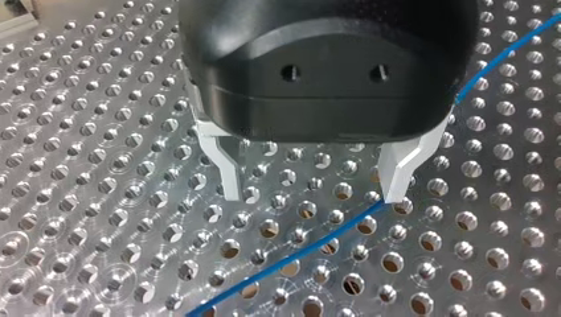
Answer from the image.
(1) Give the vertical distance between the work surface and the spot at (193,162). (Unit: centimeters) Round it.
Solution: 0cm
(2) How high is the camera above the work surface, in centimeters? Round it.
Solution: 17cm
